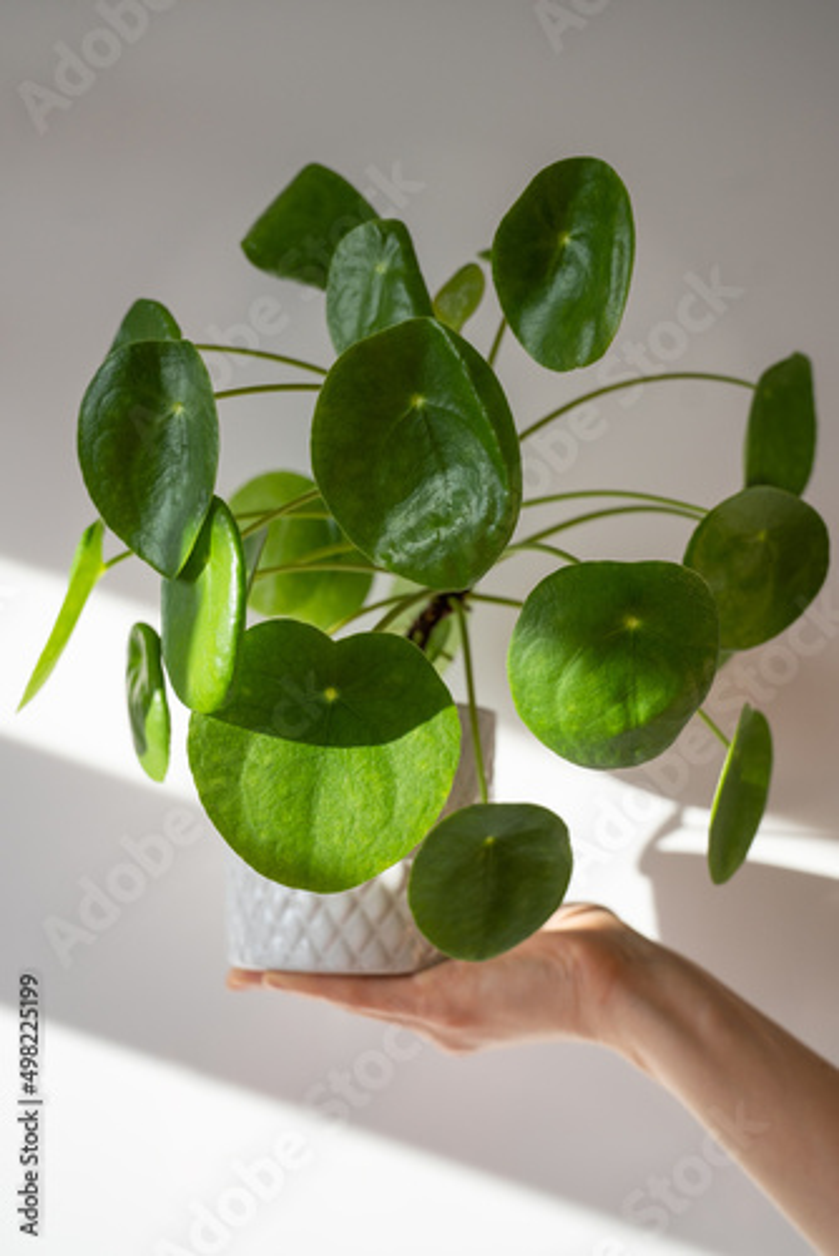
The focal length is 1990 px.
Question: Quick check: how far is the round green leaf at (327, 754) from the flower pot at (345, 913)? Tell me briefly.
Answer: Close to 14.8 cm.

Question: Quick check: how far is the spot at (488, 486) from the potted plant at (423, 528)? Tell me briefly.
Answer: Close to 2.9 cm.

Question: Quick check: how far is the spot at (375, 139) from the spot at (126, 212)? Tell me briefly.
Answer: Close to 13.9 cm.

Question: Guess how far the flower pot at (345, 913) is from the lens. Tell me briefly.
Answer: I'd say 87.8 cm.

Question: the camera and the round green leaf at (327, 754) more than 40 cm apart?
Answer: yes

